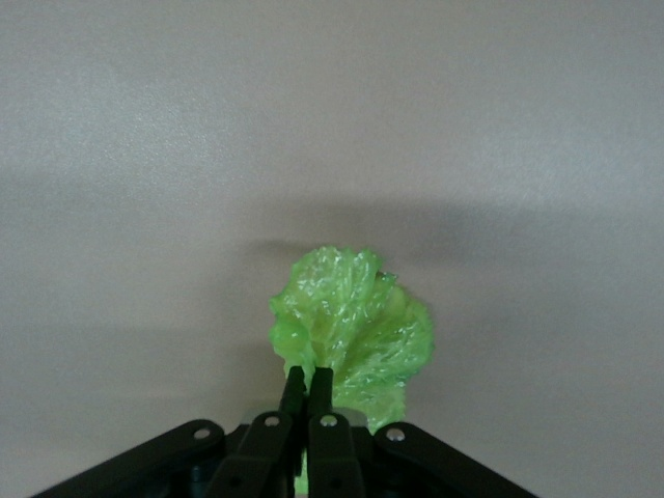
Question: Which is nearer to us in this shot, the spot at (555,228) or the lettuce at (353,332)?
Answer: The spot at (555,228) and the lettuce at (353,332) differ in depth, and the closer of them is the lettuce at (353,332).

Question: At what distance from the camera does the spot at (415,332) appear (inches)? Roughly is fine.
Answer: The depth of the spot at (415,332) is 7 inches.

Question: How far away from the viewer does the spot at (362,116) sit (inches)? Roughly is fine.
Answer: In camera coordinates, the spot at (362,116) has a depth of 8 inches.

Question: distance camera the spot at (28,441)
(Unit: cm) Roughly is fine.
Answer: Relative to the camera, the spot at (28,441) sits at a depth of 21 centimeters.

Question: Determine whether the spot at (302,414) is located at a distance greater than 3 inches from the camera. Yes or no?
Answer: yes

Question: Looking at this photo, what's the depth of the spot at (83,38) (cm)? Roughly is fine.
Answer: The spot at (83,38) lies at roughly 18 centimeters from the camera.

